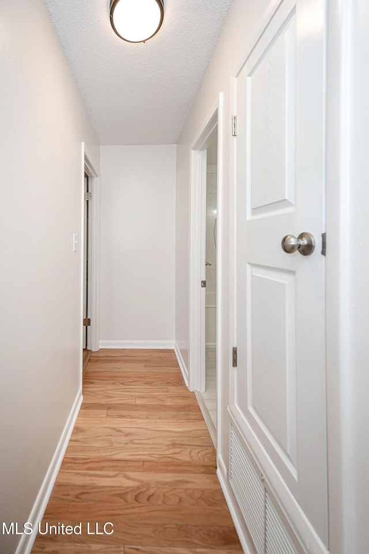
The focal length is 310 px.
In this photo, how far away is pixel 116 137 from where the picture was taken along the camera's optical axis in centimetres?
338

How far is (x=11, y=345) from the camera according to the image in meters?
1.10

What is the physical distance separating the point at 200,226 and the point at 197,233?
6cm

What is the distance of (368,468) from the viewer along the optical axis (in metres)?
0.60

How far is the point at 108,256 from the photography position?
146 inches

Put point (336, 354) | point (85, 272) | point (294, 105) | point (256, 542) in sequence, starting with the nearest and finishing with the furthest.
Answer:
1. point (336, 354)
2. point (294, 105)
3. point (256, 542)
4. point (85, 272)

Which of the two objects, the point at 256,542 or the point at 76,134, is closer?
the point at 256,542

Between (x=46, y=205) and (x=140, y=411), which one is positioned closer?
(x=46, y=205)

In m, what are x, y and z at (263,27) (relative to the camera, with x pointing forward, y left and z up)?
(1.05, -0.27, 0.84)

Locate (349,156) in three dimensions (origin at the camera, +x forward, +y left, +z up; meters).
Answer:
(0.63, -0.33, 0.24)

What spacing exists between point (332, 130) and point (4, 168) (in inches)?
39.2

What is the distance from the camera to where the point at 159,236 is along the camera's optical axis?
374cm

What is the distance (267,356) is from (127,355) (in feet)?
8.84

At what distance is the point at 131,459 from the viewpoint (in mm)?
1747

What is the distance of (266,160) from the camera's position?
1.05 m

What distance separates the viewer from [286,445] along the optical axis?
0.90 metres

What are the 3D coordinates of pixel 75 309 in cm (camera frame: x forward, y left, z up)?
(229, 79, -23)

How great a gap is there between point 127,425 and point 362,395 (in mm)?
1814

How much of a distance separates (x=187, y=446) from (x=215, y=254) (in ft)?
8.60

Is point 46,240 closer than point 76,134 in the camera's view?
Yes

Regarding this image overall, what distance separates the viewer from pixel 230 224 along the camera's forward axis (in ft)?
4.79

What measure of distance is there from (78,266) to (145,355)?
5.04 feet

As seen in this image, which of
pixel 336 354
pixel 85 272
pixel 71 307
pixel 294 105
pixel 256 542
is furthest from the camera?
pixel 85 272
